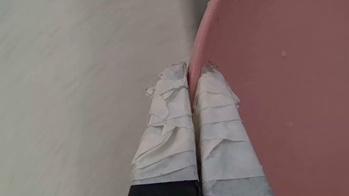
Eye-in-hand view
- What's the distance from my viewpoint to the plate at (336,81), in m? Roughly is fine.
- About 0.19 m.
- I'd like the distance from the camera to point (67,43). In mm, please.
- Roughly 271 mm.
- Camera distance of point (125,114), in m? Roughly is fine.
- It's about 0.28 m away.
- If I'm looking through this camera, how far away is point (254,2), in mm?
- Roughly 153 mm.
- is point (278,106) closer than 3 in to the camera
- no
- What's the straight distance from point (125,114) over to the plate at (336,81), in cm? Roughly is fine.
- 17 cm or so.
